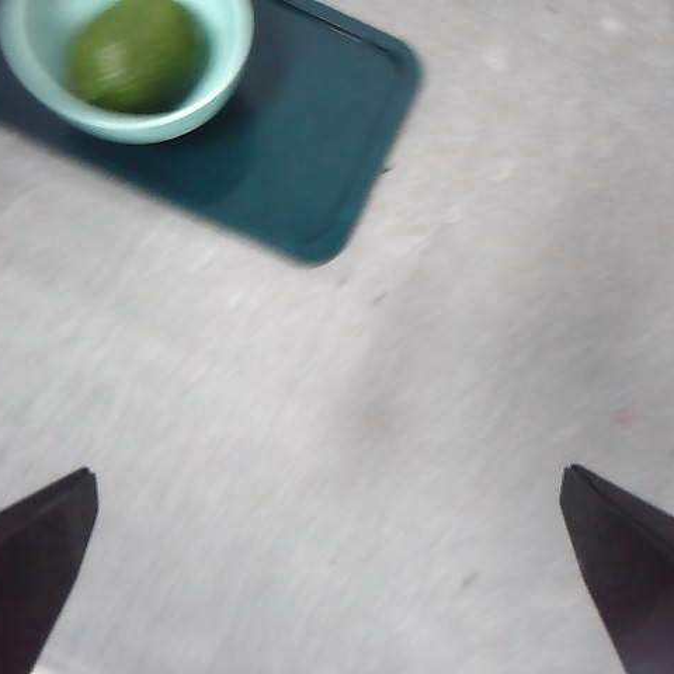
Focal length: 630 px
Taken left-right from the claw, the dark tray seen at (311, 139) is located 1.1 centimeters to the left.
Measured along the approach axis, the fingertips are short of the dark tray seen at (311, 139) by 30.6 centimeters.
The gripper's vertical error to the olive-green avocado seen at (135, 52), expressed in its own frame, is 9.0 centimeters up.
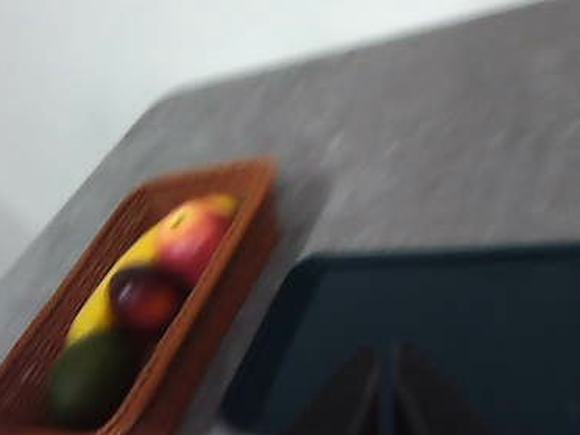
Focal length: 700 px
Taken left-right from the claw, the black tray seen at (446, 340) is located 4.3 centimeters to the right.
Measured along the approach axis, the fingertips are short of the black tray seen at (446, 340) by 30.0 centimeters.
